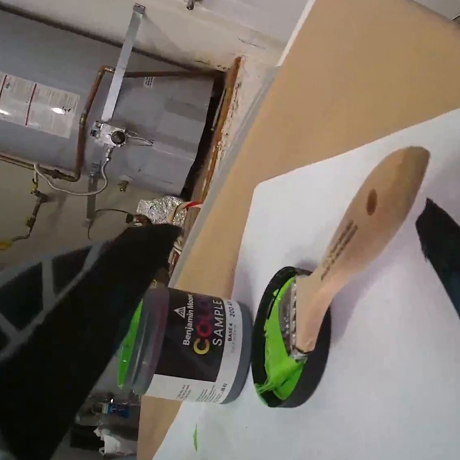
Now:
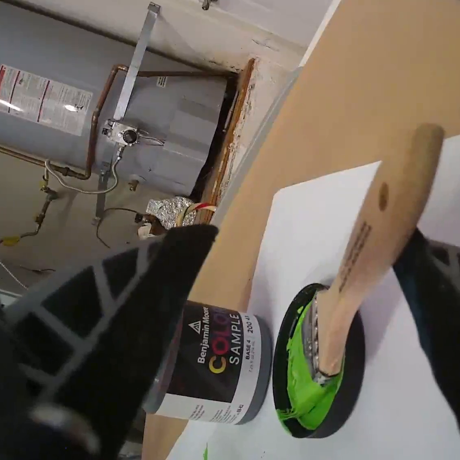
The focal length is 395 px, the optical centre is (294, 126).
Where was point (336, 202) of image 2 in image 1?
[308, 192]
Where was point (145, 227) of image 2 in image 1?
[136, 227]
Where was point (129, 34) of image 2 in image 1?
[115, 36]
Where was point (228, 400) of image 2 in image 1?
[212, 379]
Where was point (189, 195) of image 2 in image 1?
[179, 193]
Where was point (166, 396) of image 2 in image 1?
[155, 377]
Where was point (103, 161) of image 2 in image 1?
[92, 162]
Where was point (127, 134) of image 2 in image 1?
[116, 135]
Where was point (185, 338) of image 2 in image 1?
[171, 322]
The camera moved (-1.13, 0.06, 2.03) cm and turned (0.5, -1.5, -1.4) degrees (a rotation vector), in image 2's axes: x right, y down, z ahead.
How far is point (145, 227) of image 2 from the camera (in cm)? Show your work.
Same point in image 1: (136, 227)
Lens distortion: small
Corrected for the turn = (136, 227) rotated by (-0.5, 1.5, 1.4) degrees = (145, 226)
Parallax in y = 226 - 227 = -1 px, too small to triangulate
Estimated depth ~ 172.2 cm
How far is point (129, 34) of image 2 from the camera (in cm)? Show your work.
Same point in image 1: (115, 36)
Lens distortion: small
Corrected for the turn = (115, 36) rotated by (-0.5, 1.5, 1.4) degrees = (130, 36)
Parallax in y = 36 - 34 = 2 px, too small to triangulate
Estimated depth ~ 182.4 cm
